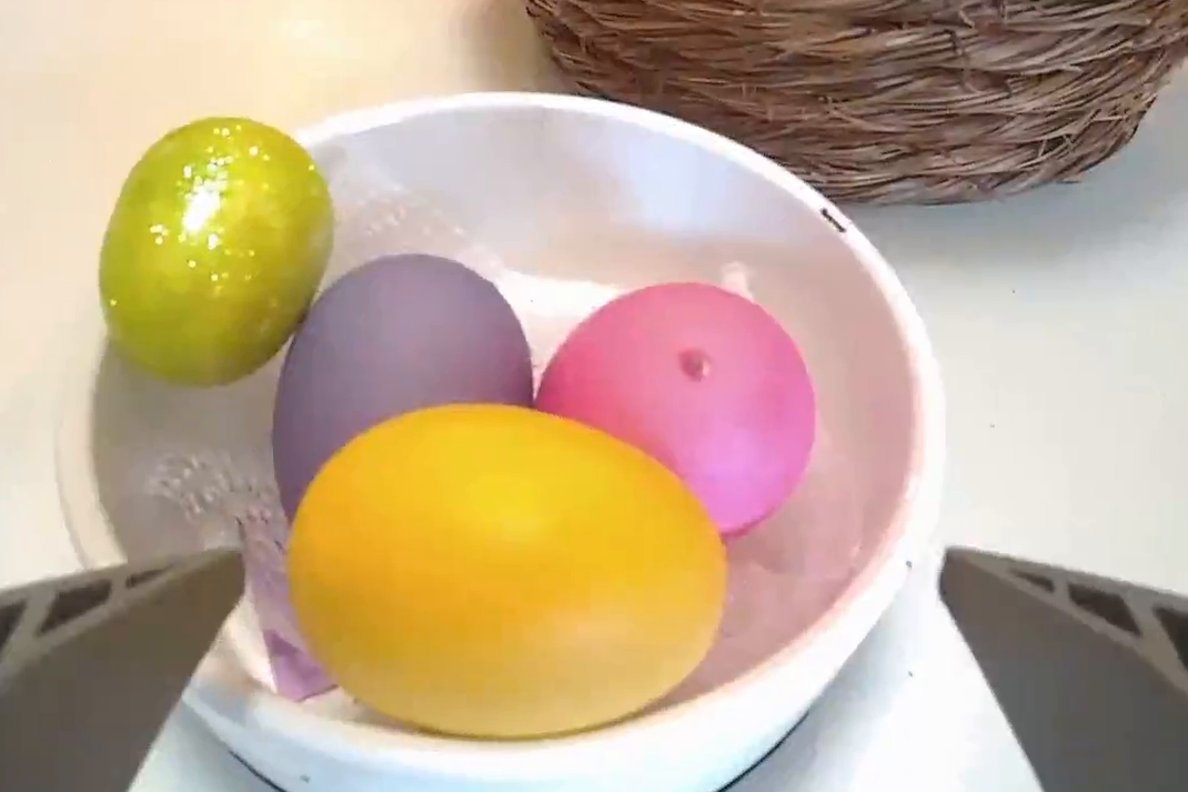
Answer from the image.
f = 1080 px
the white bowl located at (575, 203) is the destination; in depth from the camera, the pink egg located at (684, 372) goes farther
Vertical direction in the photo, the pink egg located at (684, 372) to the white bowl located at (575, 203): up.
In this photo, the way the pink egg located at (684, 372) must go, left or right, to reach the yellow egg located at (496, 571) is left.
